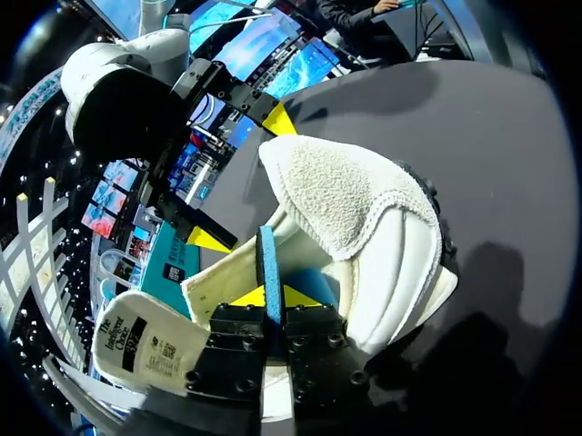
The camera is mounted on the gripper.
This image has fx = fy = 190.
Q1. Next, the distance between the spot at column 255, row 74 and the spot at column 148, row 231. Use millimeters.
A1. distance from the spot at column 255, row 74 to the spot at column 148, row 231 is roughly 4501 millimeters

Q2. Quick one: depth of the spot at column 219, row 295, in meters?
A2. In this image, the depth of the spot at column 219, row 295 is roughly 0.114 meters.

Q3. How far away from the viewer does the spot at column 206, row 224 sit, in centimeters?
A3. The estimated depth of the spot at column 206, row 224 from the camera is 14.4 centimeters.

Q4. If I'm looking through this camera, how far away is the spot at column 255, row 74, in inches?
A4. The distance between the lens and the spot at column 255, row 74 is 75.1 inches.

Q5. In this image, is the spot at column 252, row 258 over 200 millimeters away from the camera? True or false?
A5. false

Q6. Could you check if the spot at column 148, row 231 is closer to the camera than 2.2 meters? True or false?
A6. false

